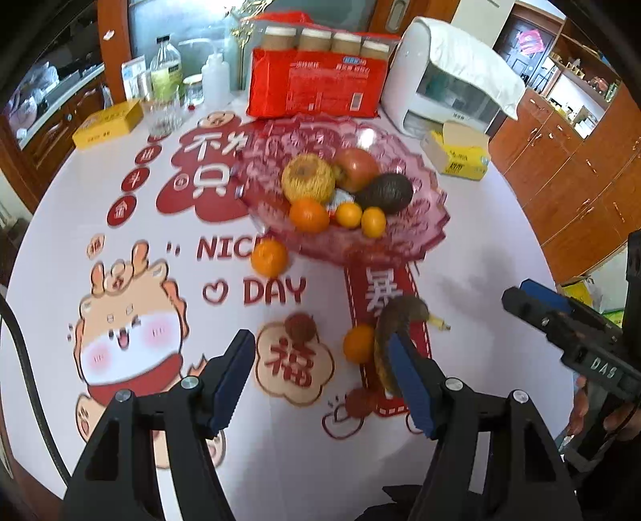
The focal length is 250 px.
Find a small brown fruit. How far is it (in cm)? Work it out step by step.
Location: (299, 324)
Opposite edges: (286, 332), (314, 323)
Span in the image = sqrt((314 - 286)^2 + (332 - 323)^2) = 29 px
Physical span ≈ 2.9 cm
Distance = focal length * physical span / span in the image = 250 * 2.9 / 29 = 25.0 cm
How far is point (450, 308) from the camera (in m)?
0.299
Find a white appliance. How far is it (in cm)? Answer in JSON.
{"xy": [426, 73], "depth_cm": 32.5}
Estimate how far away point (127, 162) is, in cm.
32.1
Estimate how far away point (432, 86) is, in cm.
35.3
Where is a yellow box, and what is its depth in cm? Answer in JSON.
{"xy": [459, 152], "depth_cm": 40.2}
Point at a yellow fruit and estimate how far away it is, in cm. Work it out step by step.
Location: (348, 212)
Opposite edges: (335, 211), (360, 218)
Span in the image = sqrt((360 - 335)^2 + (218 - 211)^2) = 26 px
Physical span ≈ 3.2 cm
Distance = focal length * physical span / span in the image = 250 * 3.2 / 26 = 30.8 cm
